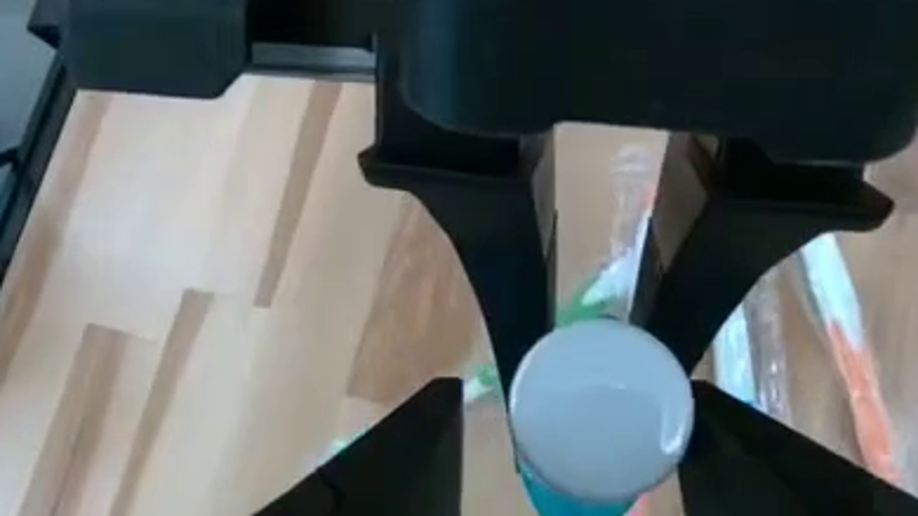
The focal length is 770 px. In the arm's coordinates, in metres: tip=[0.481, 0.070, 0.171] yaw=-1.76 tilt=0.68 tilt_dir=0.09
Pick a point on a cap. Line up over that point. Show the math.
Cap: pixel (603, 413)
Going straight down, the gripper lands at: (636, 466)
Offset right in the picture ≈ 0.006 m (measured in the arm's xy plane; from this camera angle, the point appears left of the landing spot)
Offset up in the picture ≈ -0.003 m
Picture right, in the arm's axes = (cos(yaw), sin(yaw)) = (cos(-1.76), sin(-1.76)) = (-0.188, -0.982)
Picture up, in the arm's axes = (-sin(yaw), cos(yaw)) = (0.982, -0.188)
Move = offset right × picture right + offset up × picture up = 0.006 × (-0.188, -0.982) + (-0.003) × (0.982, -0.188) = (-0.004, -0.005) m
New position = tip + move = (0.481, 0.070) + (-0.004, -0.005) = (0.477, 0.065) m
Distance to move = √((-0.004)² + (-0.005)²) = 0.006 m
Lined up already (within 0.02 m)? 0.006 < 0.02, so yes
